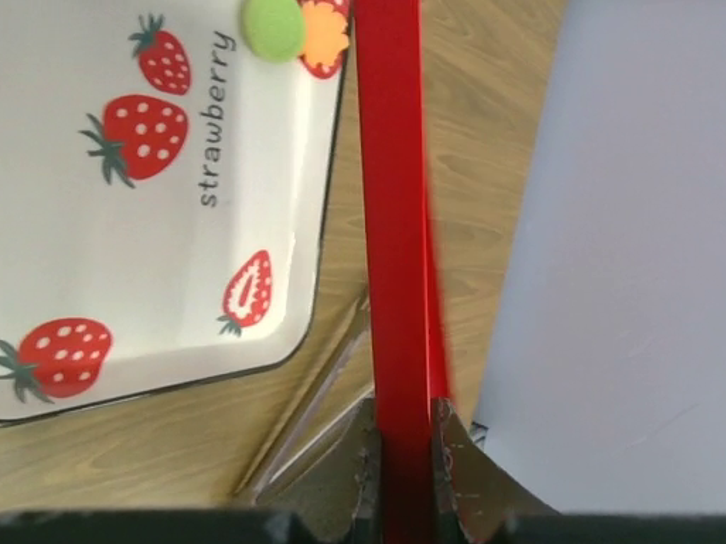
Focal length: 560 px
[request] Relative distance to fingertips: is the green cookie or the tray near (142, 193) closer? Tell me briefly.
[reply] Looks like the tray.
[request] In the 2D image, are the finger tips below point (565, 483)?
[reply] No.
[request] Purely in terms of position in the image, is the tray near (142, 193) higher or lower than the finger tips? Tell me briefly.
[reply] The tray near (142, 193) is higher in the image.
